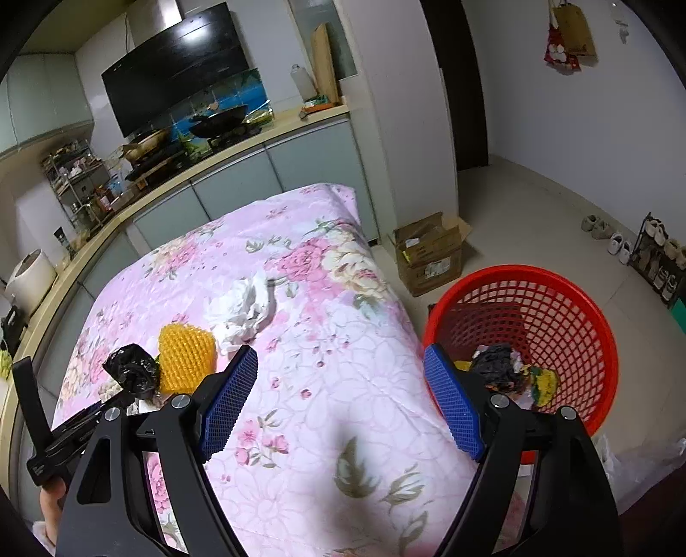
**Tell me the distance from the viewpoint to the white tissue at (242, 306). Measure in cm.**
around 25.6 cm

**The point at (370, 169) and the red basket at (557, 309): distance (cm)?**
around 98.9 cm

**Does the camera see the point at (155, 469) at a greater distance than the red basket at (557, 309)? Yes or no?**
no

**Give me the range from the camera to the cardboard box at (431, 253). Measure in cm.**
around 98.6 cm

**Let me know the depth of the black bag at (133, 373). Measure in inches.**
around 6.9 in

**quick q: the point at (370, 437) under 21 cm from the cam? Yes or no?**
yes

